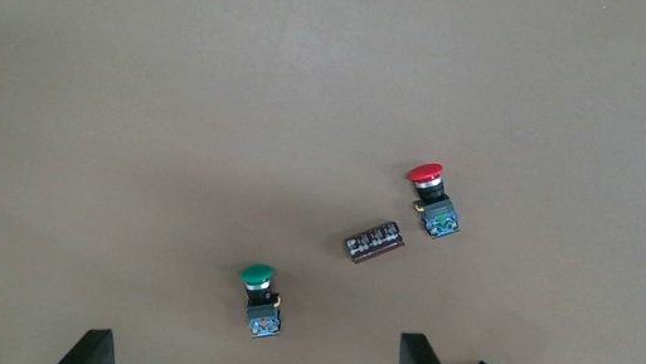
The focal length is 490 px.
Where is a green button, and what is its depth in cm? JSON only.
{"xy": [256, 273], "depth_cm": 56.0}
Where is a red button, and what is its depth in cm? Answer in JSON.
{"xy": [423, 173], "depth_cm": 53.9}
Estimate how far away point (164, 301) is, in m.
0.591
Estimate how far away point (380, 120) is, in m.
0.556
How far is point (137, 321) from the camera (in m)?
0.596
